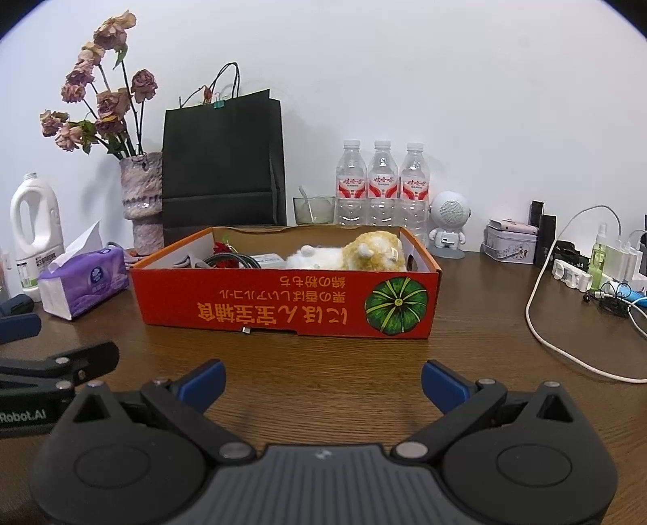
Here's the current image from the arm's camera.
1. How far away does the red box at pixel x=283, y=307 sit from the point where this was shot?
about 0.282 m
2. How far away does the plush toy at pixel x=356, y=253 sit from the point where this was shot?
about 0.280 m
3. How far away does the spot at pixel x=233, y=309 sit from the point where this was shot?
about 0.288 m
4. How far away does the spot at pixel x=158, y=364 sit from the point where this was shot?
about 0.244 m
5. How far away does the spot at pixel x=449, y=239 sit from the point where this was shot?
about 0.569 m
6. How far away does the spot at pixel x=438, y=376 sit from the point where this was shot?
about 0.115 m
